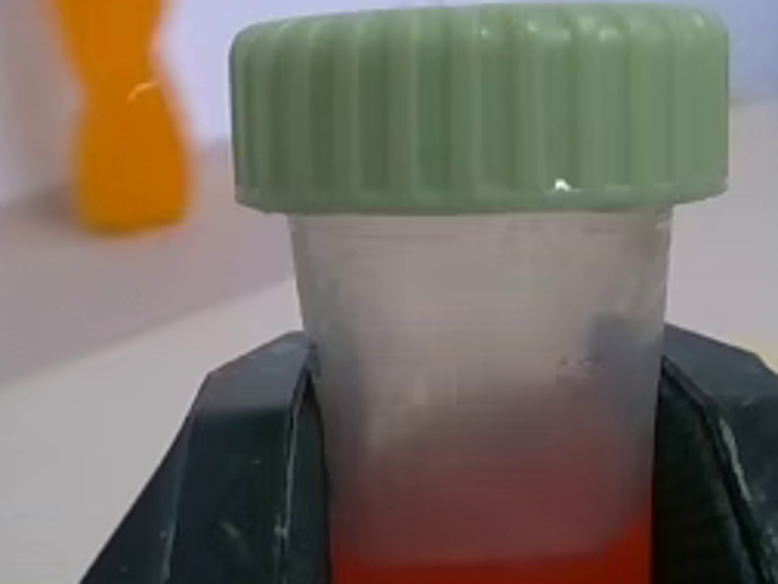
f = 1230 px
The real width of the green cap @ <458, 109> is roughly 12 mm.
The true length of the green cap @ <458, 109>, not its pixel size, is 32 mm.
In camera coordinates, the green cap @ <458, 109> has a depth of 73 mm.
